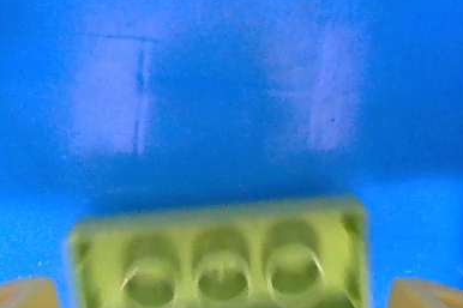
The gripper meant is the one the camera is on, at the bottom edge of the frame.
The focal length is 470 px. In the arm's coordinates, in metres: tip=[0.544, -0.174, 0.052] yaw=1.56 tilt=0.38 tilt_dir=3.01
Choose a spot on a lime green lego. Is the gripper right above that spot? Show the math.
Lime green lego: pixel (179, 288)
Spot straight below the gripper: (220, 289)
Error right in the picture: about -0.009 m
Error up in the picture: about 0.000 m
Picture right, in the arm's axes = (cos(yaw), sin(yaw)) = (cos(1.56), sin(1.56)) = (0.011, 1.000)
Picture up, in the arm's axes = (-sin(yaw), cos(yaw)) = (-1.000, 0.011)
Move = error right * picture right + error up * picture up = -0.009 * (0.011, 1.000) + 0.000 * (-1.000, 0.011) = (0.000, -0.009) m
Target = tip + move = (0.544, -0.174) + (0.000, -0.009) = (0.544, -0.183) m
Distance to move = sqrt(0.000^2 + (-0.009)^2) = 0.009 m
Lined up (within 0.02 m)? 0.009 < 0.02, so yes
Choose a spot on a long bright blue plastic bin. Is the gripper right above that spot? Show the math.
Long bright blue plastic bin: pixel (74, 31)
Spot straight below the gripper: (220, 289)
Error right in the picture: about -0.034 m
Error up in the picture: about 0.057 m
Picture right, in the arm's axes = (cos(yaw), sin(yaw)) = (cos(1.56), sin(1.56)) = (0.011, 1.000)
Picture up, in the arm's axes = (-sin(yaw), cos(yaw)) = (-1.000, 0.011)
Move = error right * picture right + error up * picture up = -0.034 * (0.011, 1.000) + 0.057 * (-1.000, 0.011) = (-0.057, -0.033) m
Target = tip + move = (0.544, -0.174) + (-0.057, -0.033) = (0.487, -0.207) m
Distance to move = sqrt((-0.057)^2 + (-0.033)^2) = 0.066 m
Lined up (within 0.02 m)? 0.066 >= 0.02, so no
